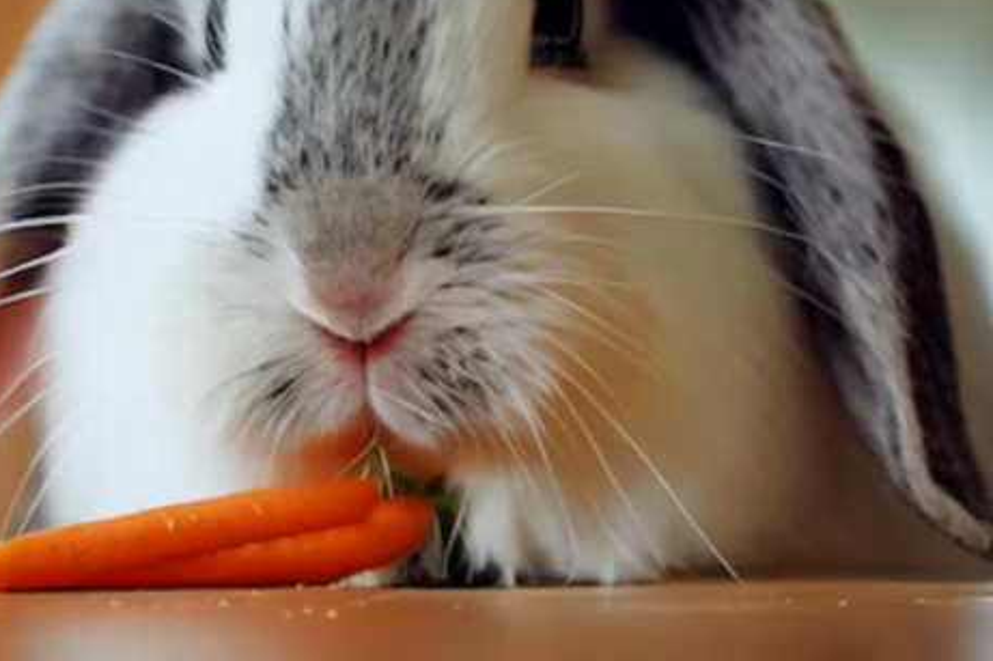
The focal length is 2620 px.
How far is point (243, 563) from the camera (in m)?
0.353
